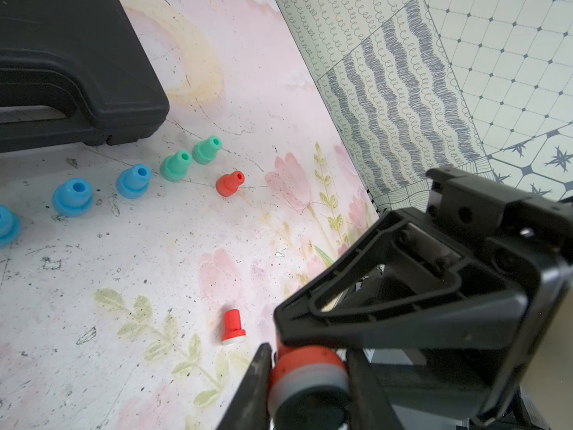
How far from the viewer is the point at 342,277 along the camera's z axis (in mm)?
105

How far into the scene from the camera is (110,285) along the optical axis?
0.254 metres

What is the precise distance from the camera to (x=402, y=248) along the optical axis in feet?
0.380

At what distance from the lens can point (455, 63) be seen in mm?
514

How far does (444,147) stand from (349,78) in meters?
0.290

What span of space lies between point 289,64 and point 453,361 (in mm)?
597

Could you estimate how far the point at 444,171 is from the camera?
118 millimetres

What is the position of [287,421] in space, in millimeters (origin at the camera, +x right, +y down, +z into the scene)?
(1, 56, 76)

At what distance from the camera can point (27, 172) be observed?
0.237 metres

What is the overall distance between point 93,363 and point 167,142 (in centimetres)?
22.1

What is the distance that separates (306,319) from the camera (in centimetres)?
9.0

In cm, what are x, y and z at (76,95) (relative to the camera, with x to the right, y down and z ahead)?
(-17.3, -9.3, 22.9)

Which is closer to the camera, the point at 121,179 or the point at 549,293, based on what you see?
the point at 549,293

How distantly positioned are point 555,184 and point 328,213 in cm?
48.7

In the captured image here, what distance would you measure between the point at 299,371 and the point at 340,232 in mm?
466

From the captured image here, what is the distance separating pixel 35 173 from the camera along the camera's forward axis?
240 mm

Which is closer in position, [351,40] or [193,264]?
[193,264]

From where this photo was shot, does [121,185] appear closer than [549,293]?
No

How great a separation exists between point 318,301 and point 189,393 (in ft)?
0.817

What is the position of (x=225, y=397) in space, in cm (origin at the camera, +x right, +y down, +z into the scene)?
(-6.6, 18.9, 29.5)

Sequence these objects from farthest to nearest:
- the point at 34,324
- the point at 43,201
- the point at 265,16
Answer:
the point at 265,16
the point at 43,201
the point at 34,324

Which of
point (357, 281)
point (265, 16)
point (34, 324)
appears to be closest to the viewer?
point (357, 281)

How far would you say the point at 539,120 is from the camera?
18.52 inches
